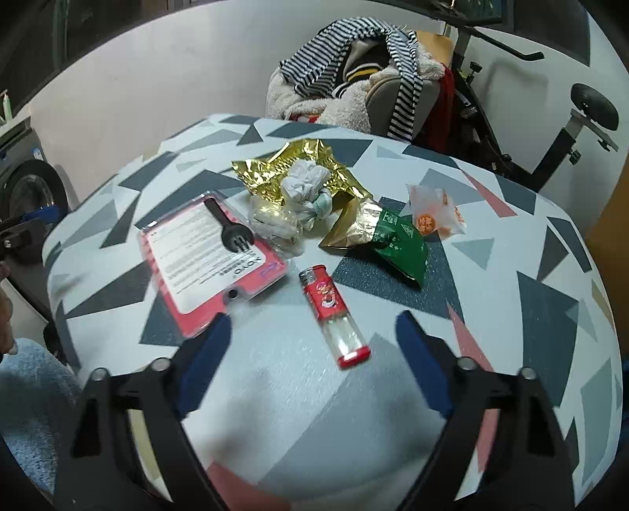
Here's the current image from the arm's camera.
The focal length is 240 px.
Given the green packet at (401, 246), is the gold foil wrapper at (308, 149) down or up from it in the picture?
up

Thinking about the gold foil wrapper at (308, 149), would the red lighter at (334, 318) need to go farther away from the camera or closer to the camera to end up in the same spot?
farther

With the pink package at (208, 260) as reference, answer right or left: where is the orange-and-white wrapper at (433, 216) in the image?
right

Horizontally in the photo, is the path from the green packet at (401, 246) to the pink package at (208, 260) to the right or to the left?
left

